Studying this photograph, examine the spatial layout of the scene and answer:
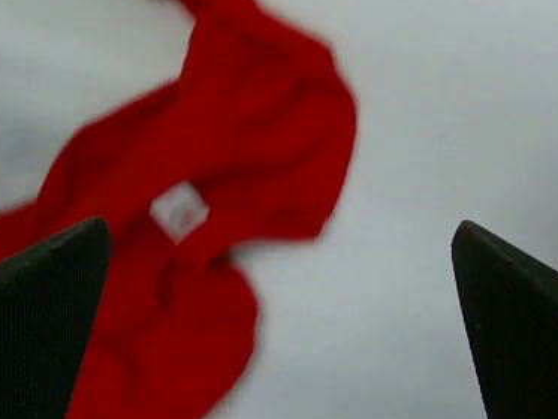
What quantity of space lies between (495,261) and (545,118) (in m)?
0.36

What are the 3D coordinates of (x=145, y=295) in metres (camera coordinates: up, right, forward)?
(-0.054, -0.085, 0.385)

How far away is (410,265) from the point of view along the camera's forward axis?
1.332 feet

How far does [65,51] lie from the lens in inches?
16.77

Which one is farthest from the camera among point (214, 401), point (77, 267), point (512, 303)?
point (214, 401)

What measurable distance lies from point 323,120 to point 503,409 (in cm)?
31.5

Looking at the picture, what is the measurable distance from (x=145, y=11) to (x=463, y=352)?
1.091 ft

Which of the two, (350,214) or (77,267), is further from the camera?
(350,214)

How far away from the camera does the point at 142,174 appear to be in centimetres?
38.5

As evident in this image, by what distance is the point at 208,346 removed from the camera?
383mm

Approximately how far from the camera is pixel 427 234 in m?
0.41

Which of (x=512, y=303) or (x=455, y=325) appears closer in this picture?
(x=512, y=303)

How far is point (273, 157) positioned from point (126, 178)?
9.8 centimetres

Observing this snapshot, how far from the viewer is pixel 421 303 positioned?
15.78 inches

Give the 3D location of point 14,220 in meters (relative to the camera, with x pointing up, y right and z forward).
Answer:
(-0.007, -0.176, 0.398)

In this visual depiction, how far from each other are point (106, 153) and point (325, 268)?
0.17 meters

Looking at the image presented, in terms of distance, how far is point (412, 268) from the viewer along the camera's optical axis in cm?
40.5

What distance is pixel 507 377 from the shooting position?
0.11 metres

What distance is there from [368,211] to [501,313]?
0.30m

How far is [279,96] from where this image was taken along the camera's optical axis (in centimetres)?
41.0

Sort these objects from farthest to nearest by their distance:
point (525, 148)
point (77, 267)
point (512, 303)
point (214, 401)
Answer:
point (525, 148) > point (214, 401) > point (77, 267) > point (512, 303)

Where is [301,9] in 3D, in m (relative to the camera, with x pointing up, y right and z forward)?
(0.153, 0.017, 0.439)
